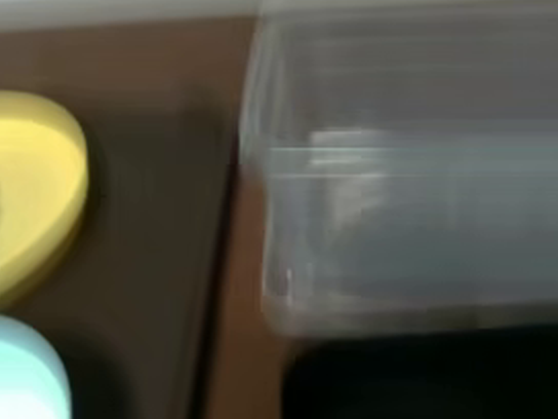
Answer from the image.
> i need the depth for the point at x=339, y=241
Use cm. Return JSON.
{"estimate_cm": 32.4}
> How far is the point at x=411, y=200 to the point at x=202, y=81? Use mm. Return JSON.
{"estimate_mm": 241}
